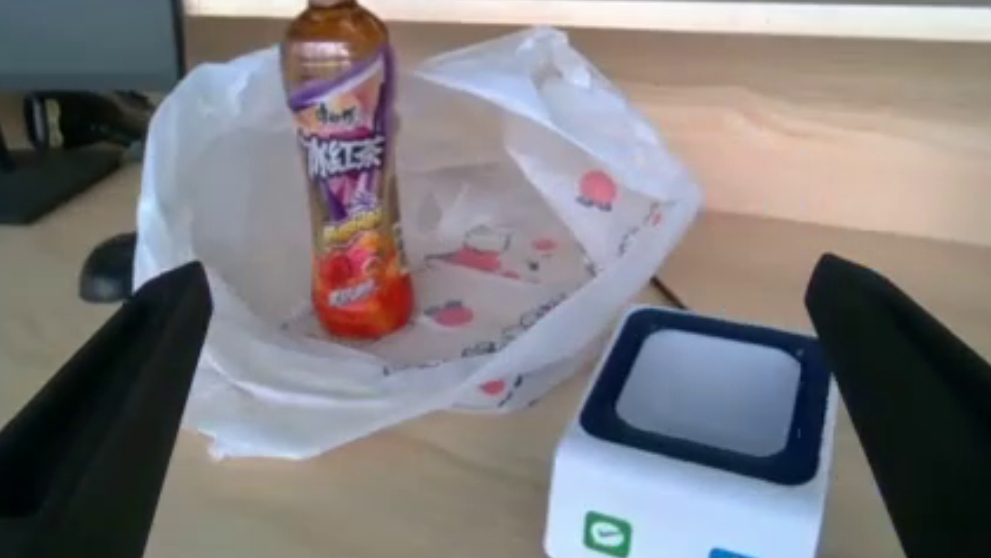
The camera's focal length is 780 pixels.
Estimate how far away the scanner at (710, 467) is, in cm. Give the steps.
Real span ≈ 9.6 cm
Edge pixels: (564, 437), (827, 491)
Span in the image = √((827 - 564)² + (491 - 437)²) = 268 px
Distance = focal length × real span / span in the image = 780 × 9.6 / 268 = 27.9 cm
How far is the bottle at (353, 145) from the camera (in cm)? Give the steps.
Real span ≈ 5.0 cm
Edge pixels: (302, 151), (391, 141)
Span in the image = √((391 - 302)² + (151 - 141)²) = 90 px
Distance = focal length × real span / span in the image = 780 × 5.0 / 90 = 43.3 cm
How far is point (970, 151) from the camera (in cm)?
54.6
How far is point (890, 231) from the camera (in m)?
0.595
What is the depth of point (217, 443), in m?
0.389
